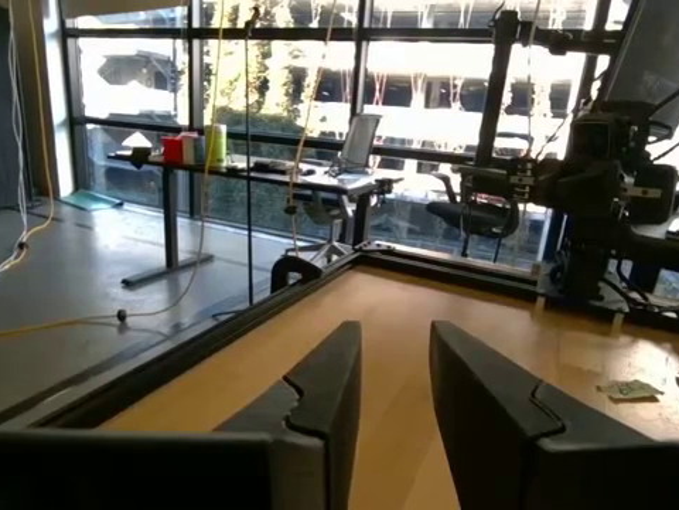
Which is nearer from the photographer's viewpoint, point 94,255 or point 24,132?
point 94,255

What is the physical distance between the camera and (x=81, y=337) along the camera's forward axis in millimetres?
2307

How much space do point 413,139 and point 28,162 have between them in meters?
3.504

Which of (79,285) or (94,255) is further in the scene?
(94,255)

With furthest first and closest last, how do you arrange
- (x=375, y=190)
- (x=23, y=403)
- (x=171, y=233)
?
(x=171, y=233)
(x=375, y=190)
(x=23, y=403)

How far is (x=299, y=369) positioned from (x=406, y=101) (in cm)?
327.0

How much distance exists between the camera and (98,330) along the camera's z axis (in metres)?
2.381

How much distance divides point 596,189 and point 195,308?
2.525 metres

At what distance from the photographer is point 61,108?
424.2cm

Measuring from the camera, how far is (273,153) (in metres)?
3.533

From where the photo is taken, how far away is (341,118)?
3320mm

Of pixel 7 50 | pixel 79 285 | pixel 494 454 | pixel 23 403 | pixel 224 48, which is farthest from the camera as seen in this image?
pixel 7 50

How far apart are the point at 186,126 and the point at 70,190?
156.9 cm

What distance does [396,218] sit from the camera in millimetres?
3309

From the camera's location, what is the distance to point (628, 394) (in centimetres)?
47.3

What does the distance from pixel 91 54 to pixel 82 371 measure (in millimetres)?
3330

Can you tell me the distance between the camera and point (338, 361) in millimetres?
81

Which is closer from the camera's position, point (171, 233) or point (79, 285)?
point (79, 285)

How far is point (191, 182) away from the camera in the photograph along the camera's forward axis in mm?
3987

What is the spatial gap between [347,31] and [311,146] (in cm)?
82.3

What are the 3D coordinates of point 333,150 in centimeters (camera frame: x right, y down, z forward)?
(-4.7, -76.9, 340.3)

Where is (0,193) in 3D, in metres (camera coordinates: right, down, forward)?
(-2.994, -0.544, 4.022)

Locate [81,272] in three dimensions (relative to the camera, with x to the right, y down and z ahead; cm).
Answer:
(-176.7, 12.1, 312.2)
